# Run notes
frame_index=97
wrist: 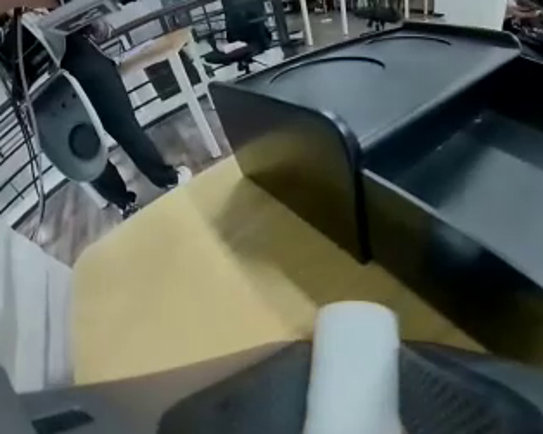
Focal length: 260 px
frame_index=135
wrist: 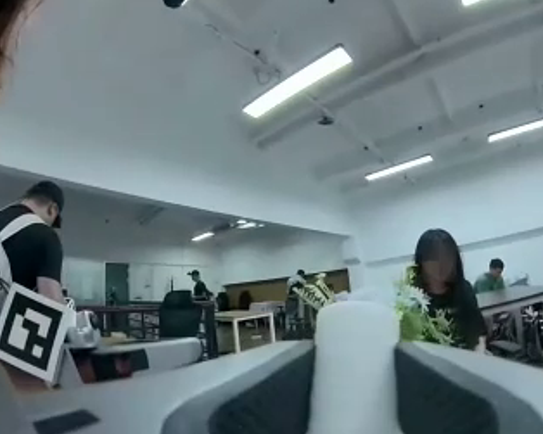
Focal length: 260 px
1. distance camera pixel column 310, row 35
7.9 feet.
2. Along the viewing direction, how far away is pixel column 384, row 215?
16.4 feet.
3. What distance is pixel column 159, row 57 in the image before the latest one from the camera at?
4.4 feet.
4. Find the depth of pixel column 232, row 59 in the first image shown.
7.0 feet.
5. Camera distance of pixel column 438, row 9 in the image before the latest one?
11.0 feet.
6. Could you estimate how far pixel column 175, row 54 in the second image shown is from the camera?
8.8 feet.
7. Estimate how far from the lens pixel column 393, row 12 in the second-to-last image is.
7.2 feet.
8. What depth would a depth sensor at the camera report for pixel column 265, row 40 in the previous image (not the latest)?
7.0 feet.
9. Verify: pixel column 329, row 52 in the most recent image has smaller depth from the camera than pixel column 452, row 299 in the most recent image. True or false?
False.
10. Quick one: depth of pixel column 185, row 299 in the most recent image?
8.8 feet.
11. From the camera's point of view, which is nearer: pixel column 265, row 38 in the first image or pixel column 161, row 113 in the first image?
Pixel column 265, row 38 in the first image.
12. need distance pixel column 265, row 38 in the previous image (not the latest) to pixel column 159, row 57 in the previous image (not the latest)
3.9 feet.
